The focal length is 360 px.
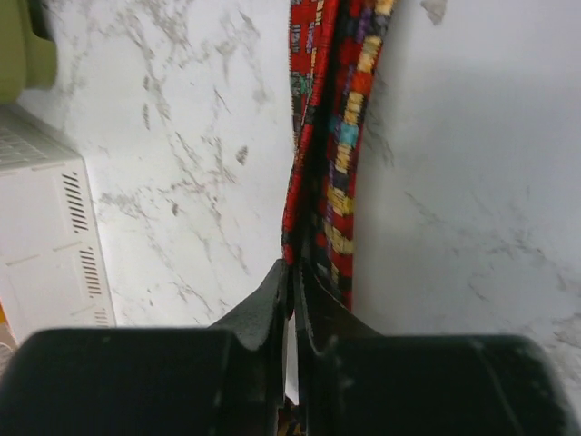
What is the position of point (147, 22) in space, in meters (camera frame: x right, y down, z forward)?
(-0.082, -0.109, 0.194)

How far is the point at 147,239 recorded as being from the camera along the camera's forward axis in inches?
11.07

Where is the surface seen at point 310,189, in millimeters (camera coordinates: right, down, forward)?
(6, -12, 139)

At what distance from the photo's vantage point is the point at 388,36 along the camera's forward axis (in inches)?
4.39

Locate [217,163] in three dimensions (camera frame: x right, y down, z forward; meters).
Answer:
(-0.042, -0.030, 0.191)

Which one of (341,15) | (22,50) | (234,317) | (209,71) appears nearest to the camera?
(234,317)

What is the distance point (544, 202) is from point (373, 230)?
0.186ft

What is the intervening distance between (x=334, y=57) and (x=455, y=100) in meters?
0.041

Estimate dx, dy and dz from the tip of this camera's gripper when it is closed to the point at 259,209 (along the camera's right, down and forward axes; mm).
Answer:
(-17, -24, 30)

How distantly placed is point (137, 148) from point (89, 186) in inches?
4.84

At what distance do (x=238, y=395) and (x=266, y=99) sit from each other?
0.136 metres

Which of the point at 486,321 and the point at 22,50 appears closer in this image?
the point at 486,321

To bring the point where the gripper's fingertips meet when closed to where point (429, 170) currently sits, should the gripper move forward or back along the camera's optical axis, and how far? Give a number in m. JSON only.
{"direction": "back", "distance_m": 0.033}

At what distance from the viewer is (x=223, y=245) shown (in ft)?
0.692

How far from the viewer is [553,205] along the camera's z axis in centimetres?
9.6

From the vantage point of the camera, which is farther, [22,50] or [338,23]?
[22,50]

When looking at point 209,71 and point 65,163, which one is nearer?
point 209,71

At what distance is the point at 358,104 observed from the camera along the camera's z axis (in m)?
0.112

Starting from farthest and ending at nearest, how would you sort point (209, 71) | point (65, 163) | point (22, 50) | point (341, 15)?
point (65, 163)
point (22, 50)
point (209, 71)
point (341, 15)

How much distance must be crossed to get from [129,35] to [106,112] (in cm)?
7.2

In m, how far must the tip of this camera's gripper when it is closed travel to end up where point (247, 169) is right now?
0.056

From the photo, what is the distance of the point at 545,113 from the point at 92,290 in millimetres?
412

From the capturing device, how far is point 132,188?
10.67 inches

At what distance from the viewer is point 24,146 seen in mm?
332

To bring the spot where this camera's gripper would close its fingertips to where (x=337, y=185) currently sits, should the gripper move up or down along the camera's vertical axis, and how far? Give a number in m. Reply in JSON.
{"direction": "up", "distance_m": 0.030}

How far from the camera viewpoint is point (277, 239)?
6.97 inches

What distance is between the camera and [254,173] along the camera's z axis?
0.568ft
